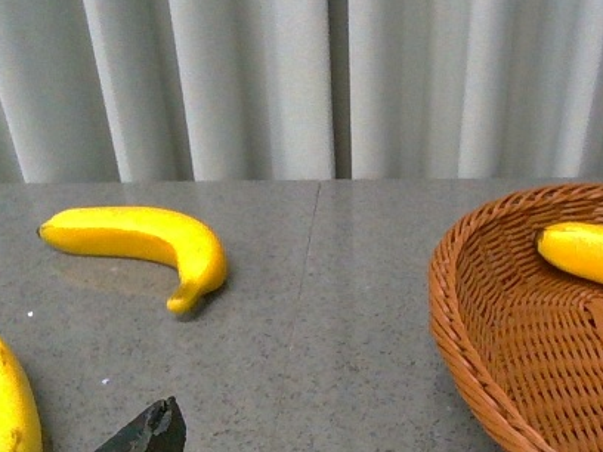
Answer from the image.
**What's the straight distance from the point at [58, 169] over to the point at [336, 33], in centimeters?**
Somewhere around 33.7 cm.

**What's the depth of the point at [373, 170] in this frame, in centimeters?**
The depth is 65.3 cm.

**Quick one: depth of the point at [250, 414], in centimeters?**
Somewhere near 31.7 cm.

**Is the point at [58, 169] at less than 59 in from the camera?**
yes

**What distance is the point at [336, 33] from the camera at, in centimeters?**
It's roughly 60.9 cm from the lens.

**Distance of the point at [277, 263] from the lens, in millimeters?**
Somewhere near 475 mm.

